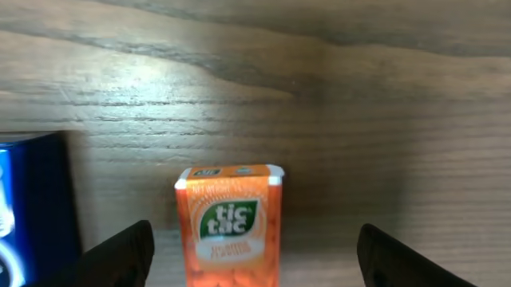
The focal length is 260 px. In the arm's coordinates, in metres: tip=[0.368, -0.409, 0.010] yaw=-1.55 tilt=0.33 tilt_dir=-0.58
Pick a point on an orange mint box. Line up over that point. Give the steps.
Orange mint box: pixel (230, 232)
Where the gripper would land: (250, 239)
Gap right in the picture ≈ -0.008 m
Gap up in the picture ≈ 0.006 m
Picture right, in the arm's axes = (cos(yaw), sin(yaw)) = (cos(-1.55), sin(-1.55)) = (0.021, -1.000)
Picture up, in the arm's axes = (-sin(yaw), cos(yaw)) = (1.000, 0.021)
Move = gap right · picture right + gap up · picture up = -0.008 · (0.021, -1.000) + 0.006 · (1.000, 0.021) = (0.006, 0.008) m
Target = tip + move = (0.368, -0.409) + (0.006, 0.008) = (0.374, -0.401) m
Length of the move = √(0.006² + 0.008²) = 0.010 m
Already lined up (within 0.02 m)? 0.010 < 0.02, so yes
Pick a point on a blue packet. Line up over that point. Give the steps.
Blue packet: pixel (32, 210)
Where the gripper would land: (250, 239)
Gap right in the picture ≈ -0.077 m
Gap up in the picture ≈ 0.014 m
Picture right, in the arm's axes = (cos(yaw), sin(yaw)) = (cos(-1.55), sin(-1.55)) = (0.021, -1.000)
Picture up, in the arm's axes = (-sin(yaw), cos(yaw)) = (1.000, 0.021)
Move = gap right · picture right + gap up · picture up = -0.077 · (0.021, -1.000) + 0.014 · (1.000, 0.021) = (0.012, 0.077) m
Target = tip + move = (0.368, -0.409) + (0.012, 0.077) = (0.380, -0.332) m
Length of the move = √(0.012² + 0.077²) = 0.078 m
Already lined up (within 0.02 m)? 0.078 ≥ 0.02, so no
